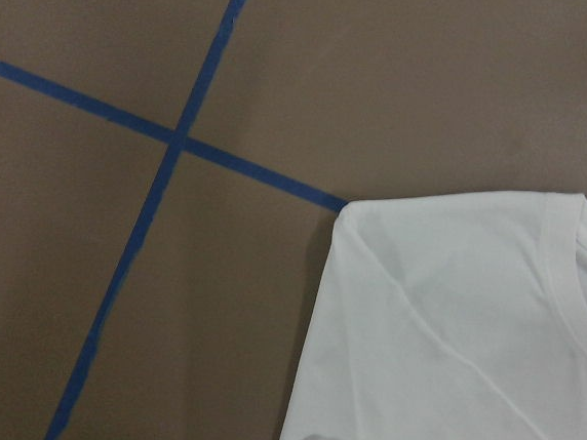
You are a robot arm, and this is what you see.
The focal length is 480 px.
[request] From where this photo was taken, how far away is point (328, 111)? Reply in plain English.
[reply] Looking through the camera, point (328, 111) is about 33.5 cm away.
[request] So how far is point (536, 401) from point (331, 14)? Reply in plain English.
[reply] Point (331, 14) lies at a distance from point (536, 401) of about 30.3 cm.
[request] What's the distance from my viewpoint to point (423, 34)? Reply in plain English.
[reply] The estimated depth of point (423, 34) from the camera is 34.6 cm.
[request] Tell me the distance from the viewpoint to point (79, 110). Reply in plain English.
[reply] From the viewpoint of this photo, point (79, 110) is 32.6 cm away.
